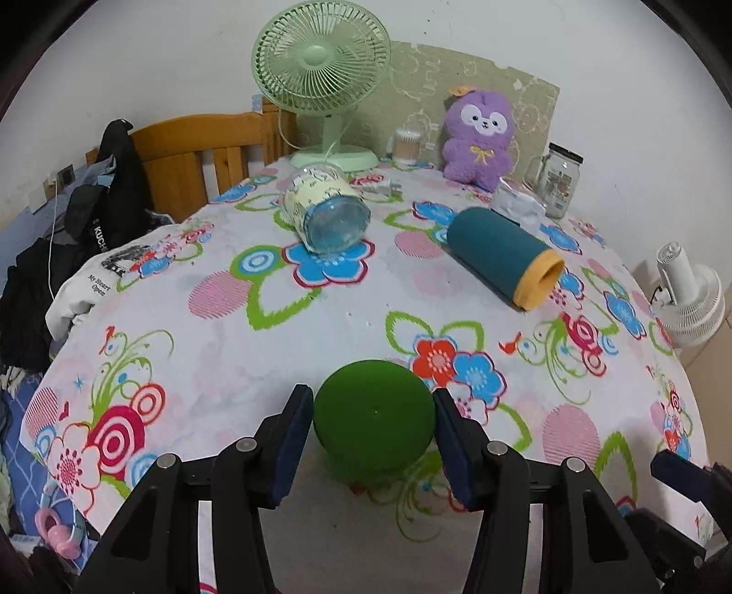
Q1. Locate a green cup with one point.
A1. [374, 427]

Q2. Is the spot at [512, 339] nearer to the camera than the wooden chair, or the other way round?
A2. The spot at [512, 339]

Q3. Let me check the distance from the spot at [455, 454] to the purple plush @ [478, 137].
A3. Approx. 52.9 cm

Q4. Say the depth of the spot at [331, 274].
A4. Approx. 23.9 cm

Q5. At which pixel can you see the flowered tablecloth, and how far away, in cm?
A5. [275, 347], 18.0 cm

